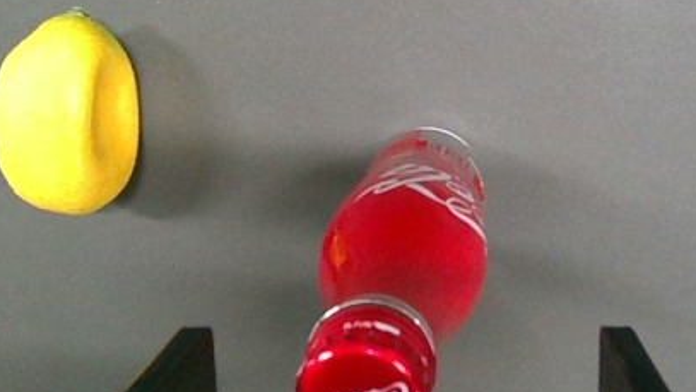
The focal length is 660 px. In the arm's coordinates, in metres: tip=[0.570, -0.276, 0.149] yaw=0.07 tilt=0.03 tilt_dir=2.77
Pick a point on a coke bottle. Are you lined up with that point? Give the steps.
Coke bottle: at (401, 269)
Going straight down, the gripper lands at: (399, 340)
Error right in the image ≈ 0.000 m
Error up in the image ≈ 0.015 m
Image right, in the arm's axes = (cos(yaw), sin(yaw)) = (cos(0.07), sin(0.07)) = (0.998, 0.070)
Image up, in the arm's axes = (-sin(yaw), cos(yaw)) = (-0.070, 0.998)
Move = error right × image right + error up × image up = 0.000 × (0.998, 0.070) + 0.015 × (-0.070, 0.998) = (-0.001, 0.015) m
New position = tip + move = (0.570, -0.276) + (-0.001, 0.015) = (0.569, -0.261) m
Distance to move = √((-0.001)² + 0.015²) = 0.015 m
Lined up (within 0.02 m)? 0.015 < 0.02, so yes
